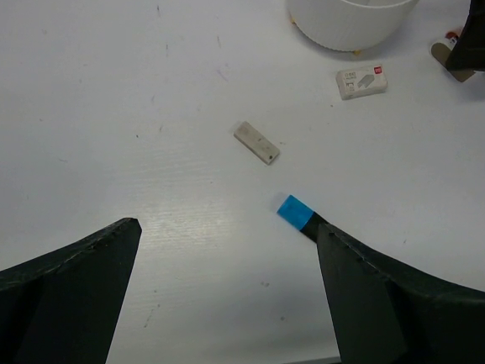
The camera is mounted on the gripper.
How deep is the beige eraser relative to the fingertips, in the gripper's pointing direction?
a) 27.9 centimetres
b) 19.8 centimetres
b

State the distance between the gripper fingertips and the blue-and-black highlighter.
a) 47.5 centimetres
b) 21.8 centimetres
c) 103.4 centimetres
b

Camera view: the beige eraser left or right of the gripper?
a) left
b) right
b

